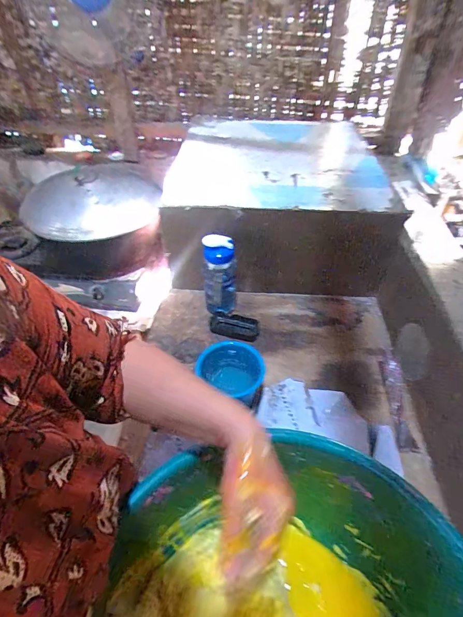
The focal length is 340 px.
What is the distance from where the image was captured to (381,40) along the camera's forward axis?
113.8 cm

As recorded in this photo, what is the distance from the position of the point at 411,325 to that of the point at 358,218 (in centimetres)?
24.7

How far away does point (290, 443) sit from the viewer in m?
0.44

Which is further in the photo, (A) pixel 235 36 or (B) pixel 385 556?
(A) pixel 235 36

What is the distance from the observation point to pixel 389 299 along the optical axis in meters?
0.86

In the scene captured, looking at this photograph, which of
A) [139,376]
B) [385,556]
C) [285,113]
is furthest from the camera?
[285,113]

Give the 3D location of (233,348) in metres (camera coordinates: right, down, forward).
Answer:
(0.003, 0.077, 0.658)

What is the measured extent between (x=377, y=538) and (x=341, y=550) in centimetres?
6.3

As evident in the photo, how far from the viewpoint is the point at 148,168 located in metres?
1.45

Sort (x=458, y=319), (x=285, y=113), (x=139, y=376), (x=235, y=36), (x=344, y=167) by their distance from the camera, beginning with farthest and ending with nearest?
1. (x=285, y=113)
2. (x=235, y=36)
3. (x=344, y=167)
4. (x=458, y=319)
5. (x=139, y=376)

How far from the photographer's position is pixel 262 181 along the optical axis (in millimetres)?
849

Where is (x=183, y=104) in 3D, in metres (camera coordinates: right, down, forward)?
(-0.190, -0.802, 1.341)

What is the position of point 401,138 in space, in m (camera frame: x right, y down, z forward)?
(0.642, -0.642, 1.293)

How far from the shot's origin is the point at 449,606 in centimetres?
37.4

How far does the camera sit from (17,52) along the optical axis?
121.0 cm

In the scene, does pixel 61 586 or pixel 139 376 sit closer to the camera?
pixel 61 586

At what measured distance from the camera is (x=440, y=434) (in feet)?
1.92

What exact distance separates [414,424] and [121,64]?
1443 millimetres

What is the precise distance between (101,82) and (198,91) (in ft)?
1.17

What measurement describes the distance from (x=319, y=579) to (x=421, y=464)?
0.26m

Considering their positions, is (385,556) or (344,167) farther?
(344,167)

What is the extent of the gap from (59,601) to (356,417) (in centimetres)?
53.8

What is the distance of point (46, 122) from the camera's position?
139.4 cm
